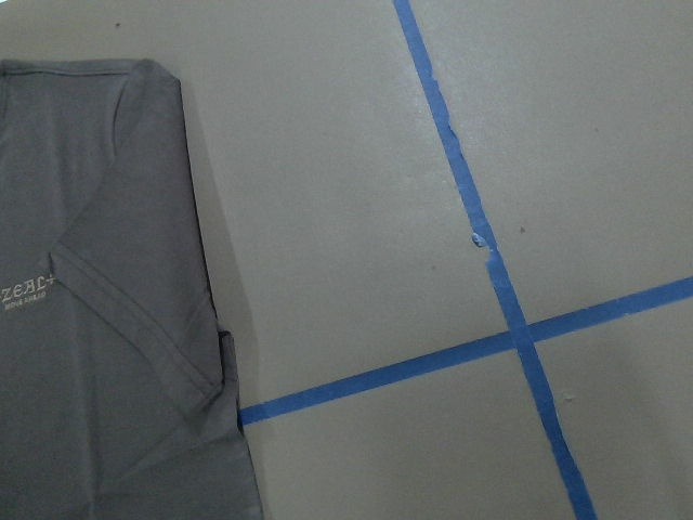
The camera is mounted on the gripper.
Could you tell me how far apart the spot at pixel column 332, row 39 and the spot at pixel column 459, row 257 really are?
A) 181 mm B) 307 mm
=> A
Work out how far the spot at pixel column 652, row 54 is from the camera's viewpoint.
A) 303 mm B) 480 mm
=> A
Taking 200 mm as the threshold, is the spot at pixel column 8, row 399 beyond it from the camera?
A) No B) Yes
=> B
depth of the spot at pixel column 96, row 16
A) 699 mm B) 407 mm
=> B
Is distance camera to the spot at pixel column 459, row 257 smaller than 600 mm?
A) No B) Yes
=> B
